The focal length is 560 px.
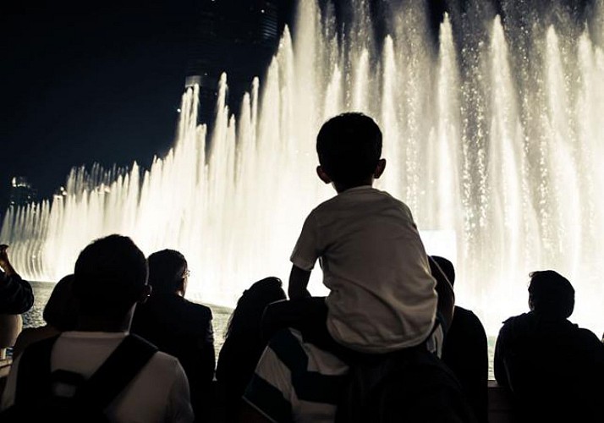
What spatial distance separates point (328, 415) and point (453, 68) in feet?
66.2

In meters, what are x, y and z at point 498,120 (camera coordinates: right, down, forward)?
(6.87, -3.18, 19.48)

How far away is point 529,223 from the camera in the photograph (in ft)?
62.1

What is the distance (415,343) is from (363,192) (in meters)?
0.52

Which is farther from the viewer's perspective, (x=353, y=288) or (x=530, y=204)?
(x=530, y=204)

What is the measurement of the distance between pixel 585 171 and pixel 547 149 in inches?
66.1

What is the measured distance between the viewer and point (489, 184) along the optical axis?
19547 millimetres

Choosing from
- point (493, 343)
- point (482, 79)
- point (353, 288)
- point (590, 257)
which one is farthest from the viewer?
point (482, 79)

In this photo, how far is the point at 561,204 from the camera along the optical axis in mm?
18172

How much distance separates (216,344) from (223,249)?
11615 mm

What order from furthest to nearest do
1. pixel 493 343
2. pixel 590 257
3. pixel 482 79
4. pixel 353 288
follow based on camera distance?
1. pixel 482 79
2. pixel 590 257
3. pixel 493 343
4. pixel 353 288

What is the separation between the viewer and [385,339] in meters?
1.66

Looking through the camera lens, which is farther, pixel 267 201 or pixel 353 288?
pixel 267 201

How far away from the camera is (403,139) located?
2017cm

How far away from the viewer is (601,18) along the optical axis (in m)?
18.5

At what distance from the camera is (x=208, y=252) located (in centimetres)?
2325

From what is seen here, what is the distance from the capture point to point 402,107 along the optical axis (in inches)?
790

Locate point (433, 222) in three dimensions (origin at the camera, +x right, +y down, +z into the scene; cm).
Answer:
(486, 42, 2061)

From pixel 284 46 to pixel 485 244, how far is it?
10.3 metres

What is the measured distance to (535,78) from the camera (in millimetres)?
19688

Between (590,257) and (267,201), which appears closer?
(590,257)

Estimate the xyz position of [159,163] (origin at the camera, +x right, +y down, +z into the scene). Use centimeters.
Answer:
(-718, -241, 2809)

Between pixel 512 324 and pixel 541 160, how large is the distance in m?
16.8
